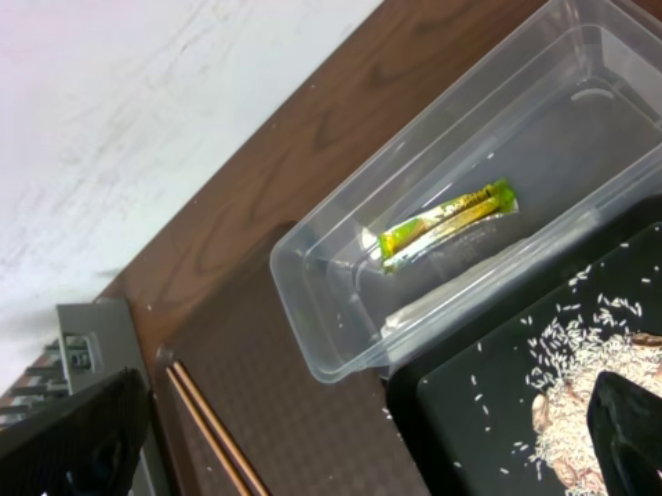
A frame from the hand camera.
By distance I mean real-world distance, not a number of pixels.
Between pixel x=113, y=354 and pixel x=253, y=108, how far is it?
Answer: 0.383 m.
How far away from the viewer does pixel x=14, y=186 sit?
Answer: 0.536 m.
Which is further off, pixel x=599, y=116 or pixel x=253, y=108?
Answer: Pixel x=253, y=108.
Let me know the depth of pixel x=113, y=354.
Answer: 0.631 m.
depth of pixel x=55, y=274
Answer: 0.683 m.
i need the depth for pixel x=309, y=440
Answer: 0.456 m.
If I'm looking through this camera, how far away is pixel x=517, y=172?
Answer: 0.372 m.
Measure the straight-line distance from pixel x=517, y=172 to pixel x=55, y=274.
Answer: 0.651 m.
